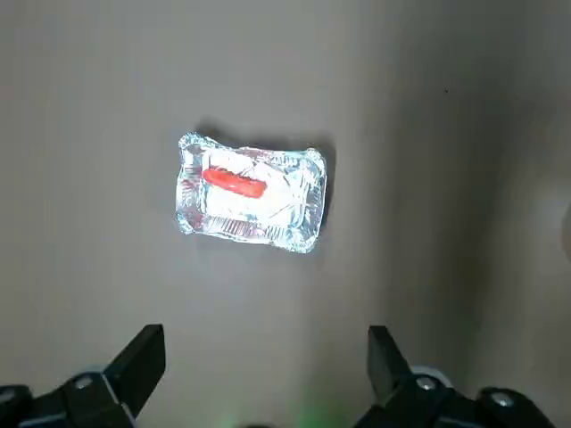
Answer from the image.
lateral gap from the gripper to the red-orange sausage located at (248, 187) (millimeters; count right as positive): -58
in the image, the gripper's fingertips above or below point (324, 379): above
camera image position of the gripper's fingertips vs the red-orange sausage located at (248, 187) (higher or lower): lower
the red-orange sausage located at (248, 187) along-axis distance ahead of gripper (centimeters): 39.3
